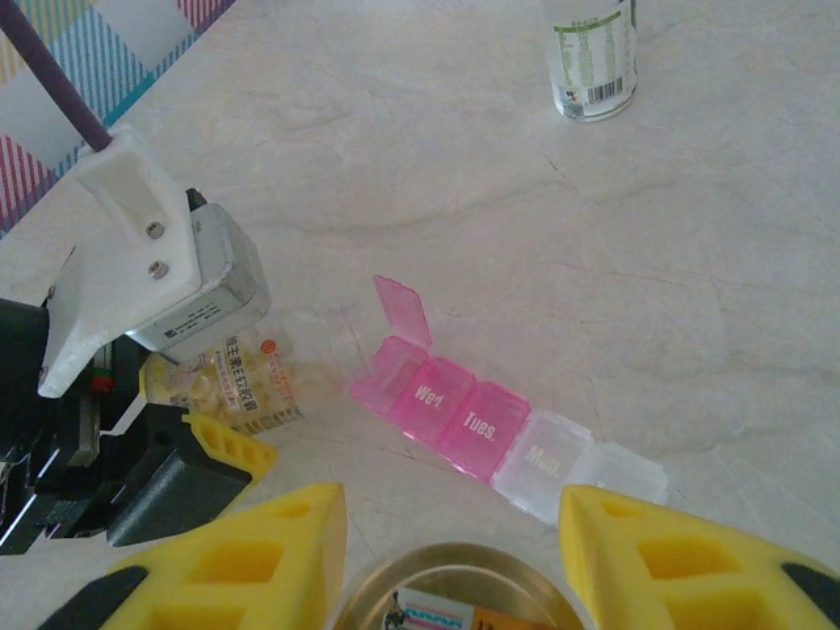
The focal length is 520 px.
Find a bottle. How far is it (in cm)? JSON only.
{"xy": [591, 33], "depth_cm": 27.2}
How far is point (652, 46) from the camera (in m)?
0.34
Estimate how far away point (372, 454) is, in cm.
25.9
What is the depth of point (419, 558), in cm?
22.0
